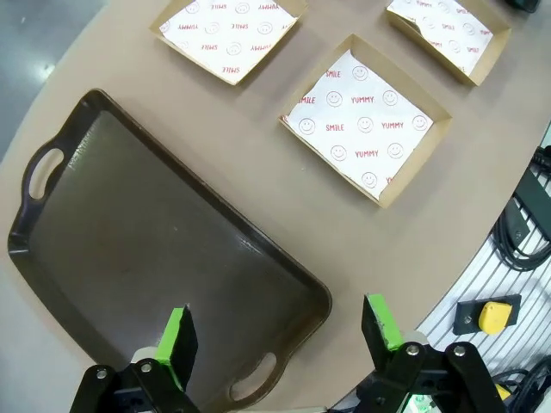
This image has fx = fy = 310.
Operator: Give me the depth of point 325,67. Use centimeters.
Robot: It's roughly 32.1 cm from the lens.
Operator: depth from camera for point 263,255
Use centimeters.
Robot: About 33.3 cm.
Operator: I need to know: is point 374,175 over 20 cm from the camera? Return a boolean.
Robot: True
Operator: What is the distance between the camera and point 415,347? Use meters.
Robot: The depth is 0.092 m.
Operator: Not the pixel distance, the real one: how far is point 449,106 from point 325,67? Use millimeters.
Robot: Just about 156 mm.
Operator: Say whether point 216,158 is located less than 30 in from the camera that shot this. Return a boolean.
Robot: True
